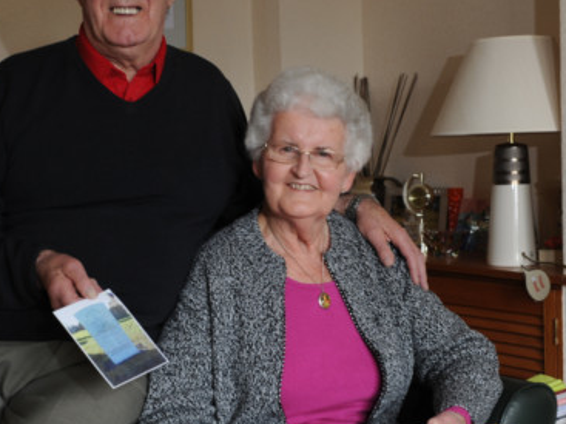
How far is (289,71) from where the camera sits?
1.84 m

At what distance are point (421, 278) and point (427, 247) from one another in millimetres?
1154

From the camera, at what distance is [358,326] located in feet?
5.87

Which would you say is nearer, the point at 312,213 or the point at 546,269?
the point at 312,213

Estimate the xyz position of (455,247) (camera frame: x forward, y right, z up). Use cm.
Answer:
(305, 57, -12)

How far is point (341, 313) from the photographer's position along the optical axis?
1.80 metres

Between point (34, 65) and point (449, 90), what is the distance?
5.13ft

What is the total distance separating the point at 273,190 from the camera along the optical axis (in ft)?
5.86

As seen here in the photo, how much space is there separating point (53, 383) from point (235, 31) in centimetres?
211

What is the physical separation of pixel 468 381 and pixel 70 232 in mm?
833

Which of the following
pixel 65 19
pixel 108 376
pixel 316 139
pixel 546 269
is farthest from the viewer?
pixel 65 19

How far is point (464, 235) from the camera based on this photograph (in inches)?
121

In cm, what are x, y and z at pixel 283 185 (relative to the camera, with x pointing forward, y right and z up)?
(178, 0, 5)

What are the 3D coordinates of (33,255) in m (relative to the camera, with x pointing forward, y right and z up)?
(1.67, -0.47, -0.08)

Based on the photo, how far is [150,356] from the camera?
1.53m

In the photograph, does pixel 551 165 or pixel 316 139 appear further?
pixel 551 165

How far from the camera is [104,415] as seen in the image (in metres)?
1.66

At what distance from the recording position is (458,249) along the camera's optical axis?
3.07 m

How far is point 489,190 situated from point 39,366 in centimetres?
183

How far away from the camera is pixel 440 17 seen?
10.8 feet

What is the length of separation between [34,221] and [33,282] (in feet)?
0.70

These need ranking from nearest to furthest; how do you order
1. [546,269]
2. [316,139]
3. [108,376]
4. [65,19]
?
1. [108,376]
2. [316,139]
3. [546,269]
4. [65,19]
